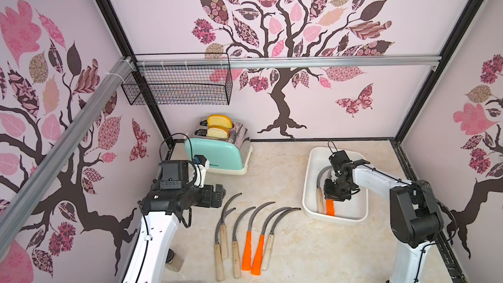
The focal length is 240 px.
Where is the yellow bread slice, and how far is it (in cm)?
(228, 124), 103.4 cm
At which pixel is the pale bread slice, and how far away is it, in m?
(216, 132), 0.997 m
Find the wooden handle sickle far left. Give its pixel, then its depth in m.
(220, 267), 0.831 m
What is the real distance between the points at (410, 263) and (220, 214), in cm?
67.3
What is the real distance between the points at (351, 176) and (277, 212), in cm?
36.6
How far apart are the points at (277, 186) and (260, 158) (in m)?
0.18
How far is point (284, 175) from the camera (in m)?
1.11
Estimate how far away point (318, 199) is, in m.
0.99
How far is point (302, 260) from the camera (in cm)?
86.0
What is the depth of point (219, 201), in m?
0.70
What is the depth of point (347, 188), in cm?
83.0
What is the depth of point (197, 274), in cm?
83.2
